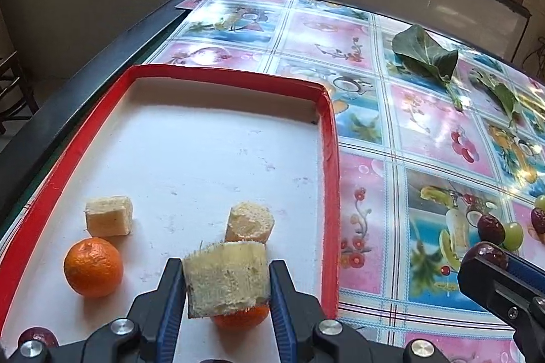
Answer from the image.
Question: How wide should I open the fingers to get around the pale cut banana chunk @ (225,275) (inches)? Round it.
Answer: 1

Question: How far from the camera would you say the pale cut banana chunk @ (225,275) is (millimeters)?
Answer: 103

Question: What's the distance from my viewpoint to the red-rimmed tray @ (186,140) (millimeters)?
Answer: 267

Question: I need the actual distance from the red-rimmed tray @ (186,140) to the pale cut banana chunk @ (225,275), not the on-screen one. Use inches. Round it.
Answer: 7

